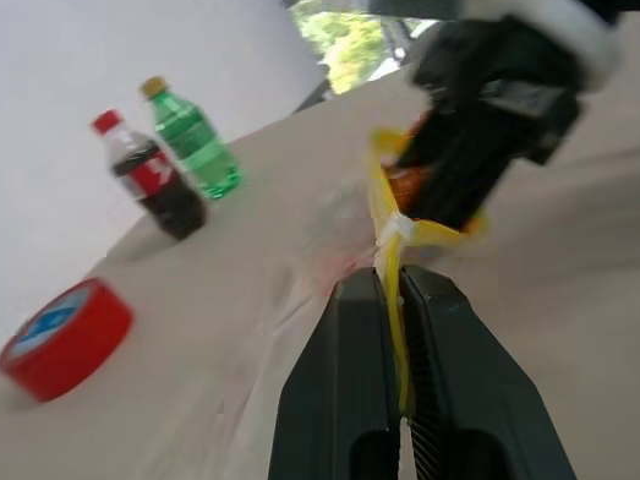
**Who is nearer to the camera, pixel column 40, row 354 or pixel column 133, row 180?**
pixel column 40, row 354

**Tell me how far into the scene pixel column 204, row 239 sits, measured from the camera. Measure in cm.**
53.7cm

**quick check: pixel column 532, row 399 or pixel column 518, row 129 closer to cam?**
pixel column 532, row 399

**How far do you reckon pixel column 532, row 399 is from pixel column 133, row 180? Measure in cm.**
52.7cm

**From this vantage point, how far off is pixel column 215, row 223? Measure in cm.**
56.1cm

